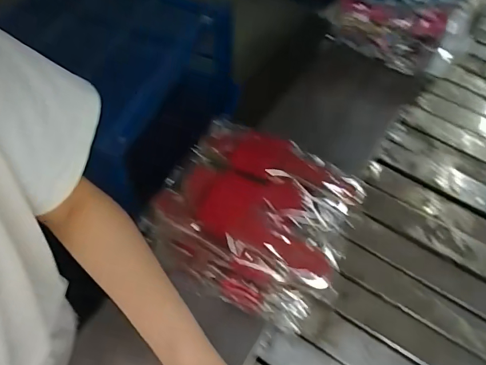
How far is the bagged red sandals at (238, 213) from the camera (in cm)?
60.5
